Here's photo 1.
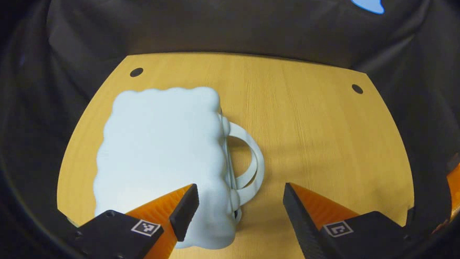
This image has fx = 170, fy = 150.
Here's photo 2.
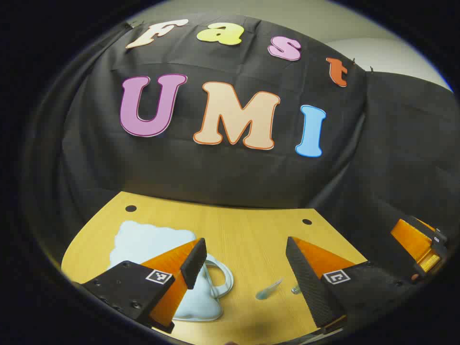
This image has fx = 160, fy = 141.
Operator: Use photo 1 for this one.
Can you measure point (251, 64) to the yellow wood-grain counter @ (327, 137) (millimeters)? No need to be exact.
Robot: approx 368 mm
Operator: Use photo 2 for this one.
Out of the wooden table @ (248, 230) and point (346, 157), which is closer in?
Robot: The nearer one is the wooden table @ (248, 230).
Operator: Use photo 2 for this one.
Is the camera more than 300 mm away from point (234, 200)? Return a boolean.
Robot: True
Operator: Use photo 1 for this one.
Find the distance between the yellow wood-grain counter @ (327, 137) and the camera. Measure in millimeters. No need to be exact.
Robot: It's 391 mm away.
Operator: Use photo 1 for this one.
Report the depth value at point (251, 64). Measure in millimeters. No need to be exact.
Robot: Around 540 mm.
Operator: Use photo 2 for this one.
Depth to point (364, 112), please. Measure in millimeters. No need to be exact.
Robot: It's 595 mm away.
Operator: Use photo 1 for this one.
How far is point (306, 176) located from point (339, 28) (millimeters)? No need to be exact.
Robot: About 549 mm apart.
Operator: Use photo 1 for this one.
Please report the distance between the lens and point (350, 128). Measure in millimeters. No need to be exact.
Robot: 403 mm from the camera.
